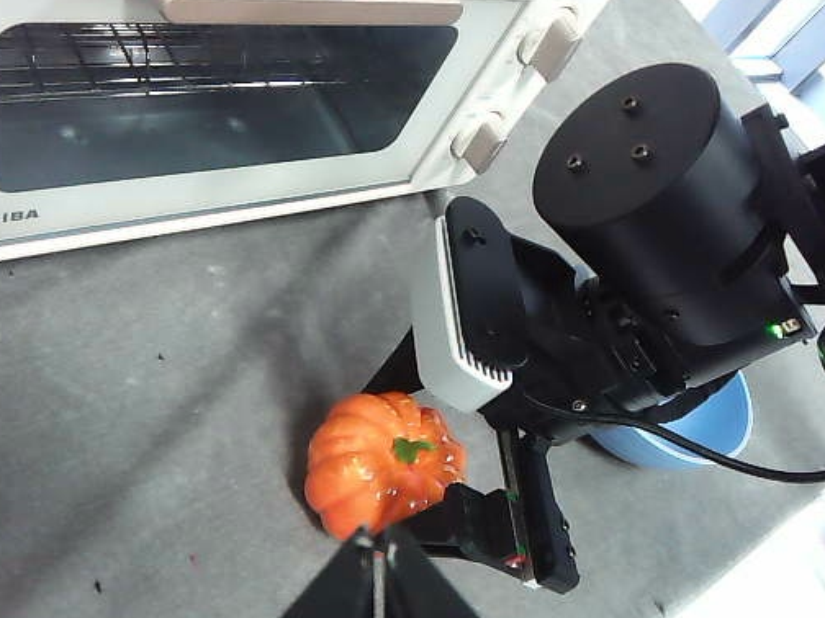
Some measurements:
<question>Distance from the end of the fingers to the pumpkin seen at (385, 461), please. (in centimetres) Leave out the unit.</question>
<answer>22.0</answer>
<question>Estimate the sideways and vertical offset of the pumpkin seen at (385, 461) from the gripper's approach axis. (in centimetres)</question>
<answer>right: 0.2, down: 9.2</answer>
